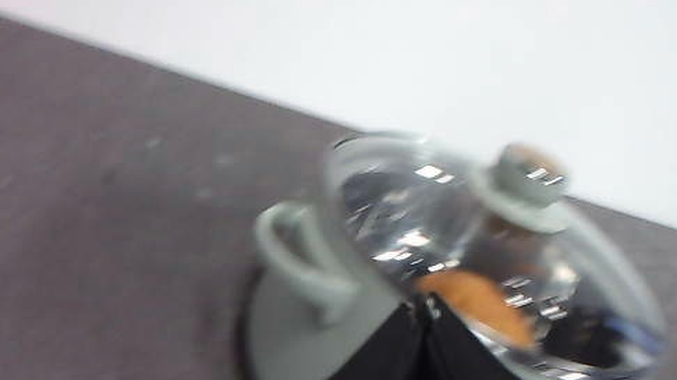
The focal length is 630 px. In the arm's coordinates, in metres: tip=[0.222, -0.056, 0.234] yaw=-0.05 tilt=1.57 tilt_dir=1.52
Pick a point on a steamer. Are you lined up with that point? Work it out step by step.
Steamer: pixel (386, 270)
Going straight down, the gripper lands: below the picture
Gap right in the picture ≈ 0.015 m
Gap up in the picture ≈ 0.161 m
Picture right, in the arm's axes = (cos(yaw), sin(yaw)) = (cos(-0.05), sin(-0.05)) = (0.999, -0.050)
Picture up, in the arm's axes = (-sin(yaw), cos(yaw)) = (0.050, 0.999)
Move = gap right × picture right + gap up × picture up = 0.015 × (0.999, -0.050) + 0.161 × (0.050, 0.999) = (0.023, 0.160) m
Goal = tip + move = (0.222, -0.056) + (0.023, 0.160) = (0.245, 0.104) m
Distance to move = √(0.023² + 0.160²) = 0.162 m
Lined up (within 0.02 m)? 0.162 ≥ 0.02, so no
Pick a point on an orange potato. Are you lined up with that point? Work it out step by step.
Orange potato: pixel (478, 298)
Going straight down, the gripper lands: below the picture
Gap right in the picture ≈ 0.085 m
Gap up in the picture ≈ 0.226 m
Picture right, in the arm's axes = (cos(yaw), sin(yaw)) = (cos(-0.05), sin(-0.05)) = (0.999, -0.050)
Picture up, in the arm's axes = (-sin(yaw), cos(yaw)) = (0.050, 0.999)
Move = gap right × picture right + gap up × picture up = 0.085 × (0.999, -0.050) + 0.226 × (0.050, 0.999) = (0.096, 0.222) m
Goal = tip + move = (0.222, -0.056) + (0.096, 0.222) = (0.318, 0.166) m
Distance to move = √(0.096² + 0.222²) = 0.242 m
Lined up (within 0.02 m)? 0.242 ≥ 0.02, so no
